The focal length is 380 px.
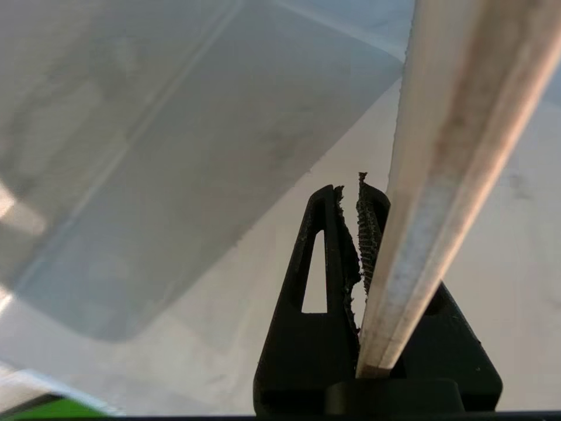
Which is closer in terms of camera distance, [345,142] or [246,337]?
[246,337]

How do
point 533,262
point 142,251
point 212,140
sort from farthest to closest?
point 212,140 > point 142,251 > point 533,262

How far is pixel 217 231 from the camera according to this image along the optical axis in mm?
312

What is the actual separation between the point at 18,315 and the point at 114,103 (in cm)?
20.5

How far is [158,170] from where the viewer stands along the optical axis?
35.1 centimetres

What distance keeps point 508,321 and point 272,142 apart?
0.791 feet

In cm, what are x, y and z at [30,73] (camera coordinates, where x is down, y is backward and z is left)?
(-10.7, -31.4, 19.6)

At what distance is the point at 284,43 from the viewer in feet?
1.412

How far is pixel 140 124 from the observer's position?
379 mm

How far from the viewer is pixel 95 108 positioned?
379 millimetres

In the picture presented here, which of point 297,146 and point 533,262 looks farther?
point 297,146

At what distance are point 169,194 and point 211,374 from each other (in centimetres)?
15.6

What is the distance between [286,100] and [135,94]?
0.491ft

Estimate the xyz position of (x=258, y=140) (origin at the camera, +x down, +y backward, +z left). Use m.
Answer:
(-0.065, -0.358, 0.020)

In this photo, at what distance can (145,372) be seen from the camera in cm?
26.2

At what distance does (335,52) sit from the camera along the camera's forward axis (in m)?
0.413

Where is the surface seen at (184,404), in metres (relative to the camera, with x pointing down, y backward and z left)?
(0.125, -0.249, 0.062)

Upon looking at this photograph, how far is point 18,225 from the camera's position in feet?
1.045

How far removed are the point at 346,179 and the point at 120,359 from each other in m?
0.218

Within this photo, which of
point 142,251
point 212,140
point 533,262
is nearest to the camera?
point 533,262

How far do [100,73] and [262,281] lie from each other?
10.15 inches

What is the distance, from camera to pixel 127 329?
0.918ft
